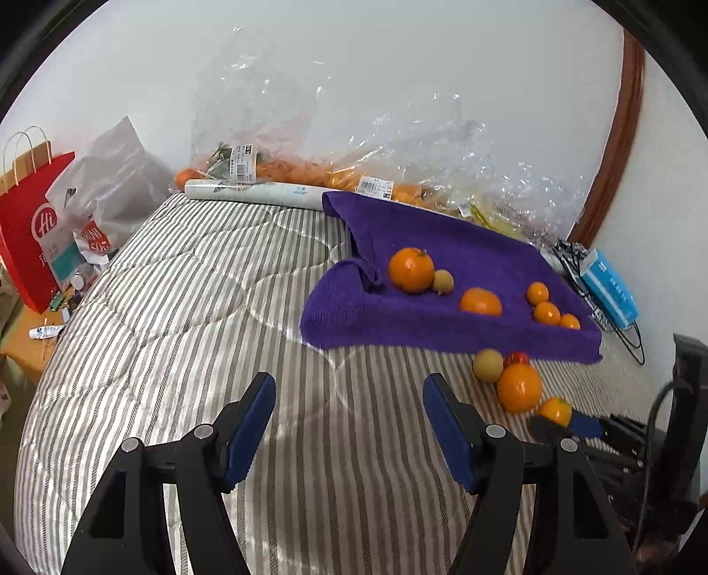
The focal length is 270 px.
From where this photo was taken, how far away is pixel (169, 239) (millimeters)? 253 mm
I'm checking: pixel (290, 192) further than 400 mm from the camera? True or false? false
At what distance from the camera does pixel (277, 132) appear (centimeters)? 31.5 cm
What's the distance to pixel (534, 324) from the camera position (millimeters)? 215 mm
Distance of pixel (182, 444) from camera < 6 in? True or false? true
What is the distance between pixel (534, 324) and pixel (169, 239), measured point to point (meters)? 0.394 m
